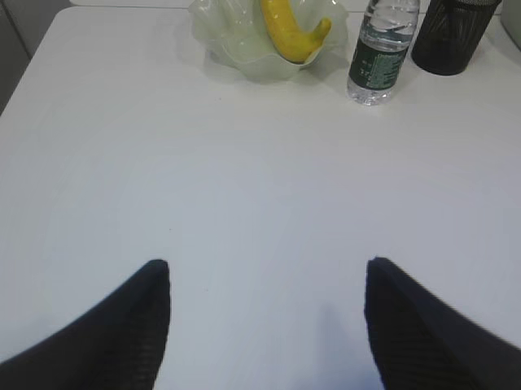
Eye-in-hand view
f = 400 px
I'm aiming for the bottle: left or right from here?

right

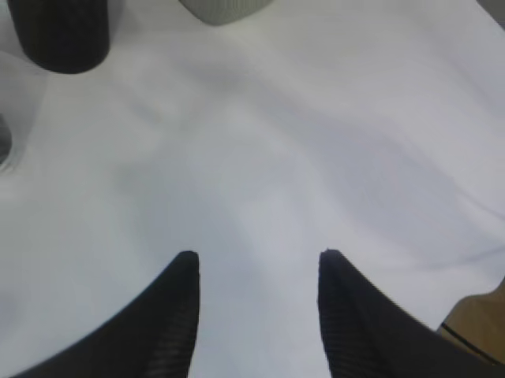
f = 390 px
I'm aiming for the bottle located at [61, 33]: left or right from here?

left

